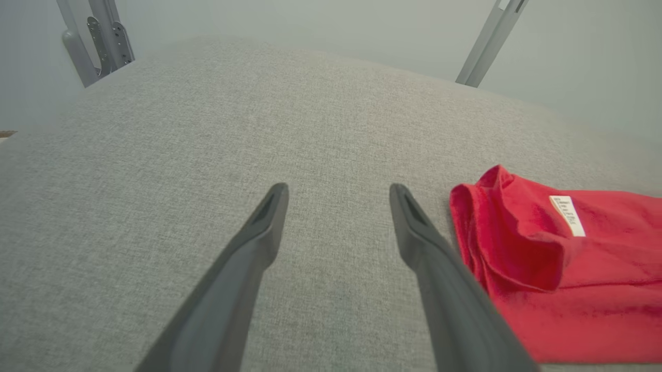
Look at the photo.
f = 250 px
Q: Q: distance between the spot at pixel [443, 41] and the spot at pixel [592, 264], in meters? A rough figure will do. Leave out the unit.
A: 0.64
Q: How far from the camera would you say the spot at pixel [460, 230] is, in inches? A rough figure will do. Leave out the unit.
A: 7
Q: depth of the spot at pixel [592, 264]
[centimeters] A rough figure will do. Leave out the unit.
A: 17
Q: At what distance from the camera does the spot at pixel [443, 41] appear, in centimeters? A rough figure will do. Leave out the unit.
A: 65
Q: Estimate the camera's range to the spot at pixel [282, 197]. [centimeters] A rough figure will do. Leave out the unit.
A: 10
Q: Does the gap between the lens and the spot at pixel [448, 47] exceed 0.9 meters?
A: no
